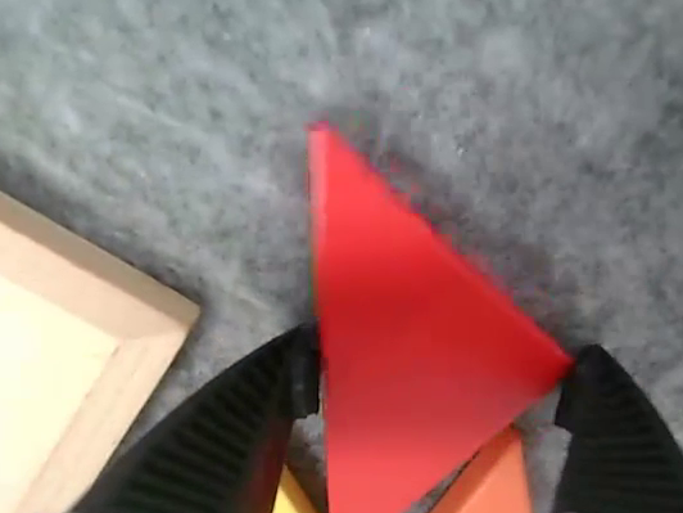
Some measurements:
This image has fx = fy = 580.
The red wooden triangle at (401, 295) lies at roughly 11 centimetres from the camera.
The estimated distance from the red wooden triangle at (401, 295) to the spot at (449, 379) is 2 centimetres.
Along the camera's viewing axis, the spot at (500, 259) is 11 centimetres out.
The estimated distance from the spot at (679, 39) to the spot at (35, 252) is 11 centimetres.
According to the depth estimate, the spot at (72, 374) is 12 centimetres from the camera.
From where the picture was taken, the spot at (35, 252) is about 10 centimetres away.
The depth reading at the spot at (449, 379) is 11 centimetres.
